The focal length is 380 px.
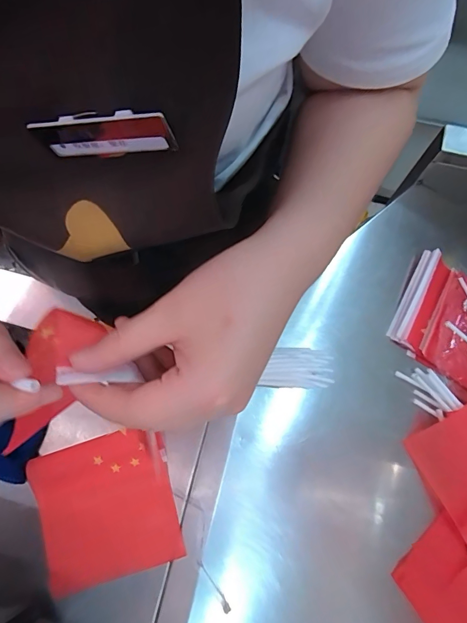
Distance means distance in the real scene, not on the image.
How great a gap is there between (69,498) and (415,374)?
0.42 metres

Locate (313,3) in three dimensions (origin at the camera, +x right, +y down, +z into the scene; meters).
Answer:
(0.035, -0.136, 0.165)

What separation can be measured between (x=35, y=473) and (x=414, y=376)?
0.45 m

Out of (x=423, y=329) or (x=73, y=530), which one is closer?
(x=73, y=530)

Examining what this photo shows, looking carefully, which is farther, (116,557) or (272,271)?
(116,557)

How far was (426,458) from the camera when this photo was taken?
0.48 m

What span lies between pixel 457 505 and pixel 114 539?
0.39 m

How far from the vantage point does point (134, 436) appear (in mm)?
407

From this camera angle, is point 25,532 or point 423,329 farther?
point 423,329

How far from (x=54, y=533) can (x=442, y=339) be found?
0.51 metres

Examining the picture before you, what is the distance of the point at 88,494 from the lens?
398 mm

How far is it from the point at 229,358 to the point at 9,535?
404 millimetres

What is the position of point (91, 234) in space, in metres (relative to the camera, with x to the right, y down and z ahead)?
(-0.087, -0.048, 0.235)

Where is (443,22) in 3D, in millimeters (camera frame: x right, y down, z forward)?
(124, -170, 222)

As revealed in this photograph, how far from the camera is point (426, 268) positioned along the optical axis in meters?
0.51

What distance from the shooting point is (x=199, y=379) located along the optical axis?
6.62 inches

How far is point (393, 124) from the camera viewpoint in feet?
0.85

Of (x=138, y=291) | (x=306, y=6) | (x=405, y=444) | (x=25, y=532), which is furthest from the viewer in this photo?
(x=405, y=444)

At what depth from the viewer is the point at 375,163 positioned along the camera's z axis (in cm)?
24.8

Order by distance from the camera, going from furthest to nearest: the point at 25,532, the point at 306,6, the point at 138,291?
the point at 25,532 → the point at 138,291 → the point at 306,6

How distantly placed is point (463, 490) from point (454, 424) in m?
0.07

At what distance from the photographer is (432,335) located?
1.649 ft

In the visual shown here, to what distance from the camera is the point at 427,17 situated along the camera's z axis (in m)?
0.21
